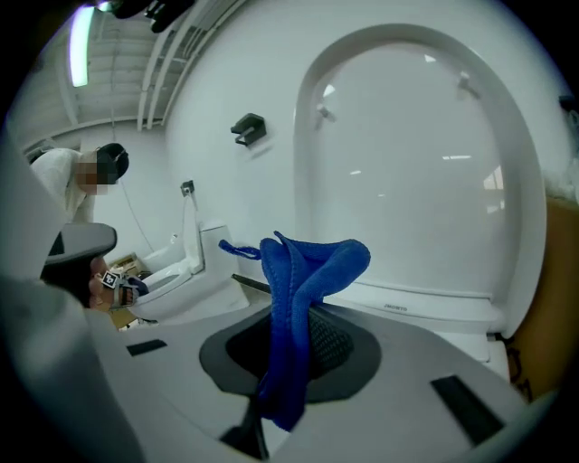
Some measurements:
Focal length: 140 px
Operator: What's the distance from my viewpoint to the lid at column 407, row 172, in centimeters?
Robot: 16.0 centimeters
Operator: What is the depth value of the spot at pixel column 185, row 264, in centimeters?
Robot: 73.3 centimeters
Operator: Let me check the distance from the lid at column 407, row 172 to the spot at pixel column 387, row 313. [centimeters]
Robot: 21.7 centimeters
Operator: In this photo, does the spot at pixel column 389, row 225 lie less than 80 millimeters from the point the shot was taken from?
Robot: no
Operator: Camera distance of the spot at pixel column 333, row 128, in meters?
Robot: 0.217 meters
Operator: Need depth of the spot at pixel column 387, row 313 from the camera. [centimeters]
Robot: 16.5 centimeters
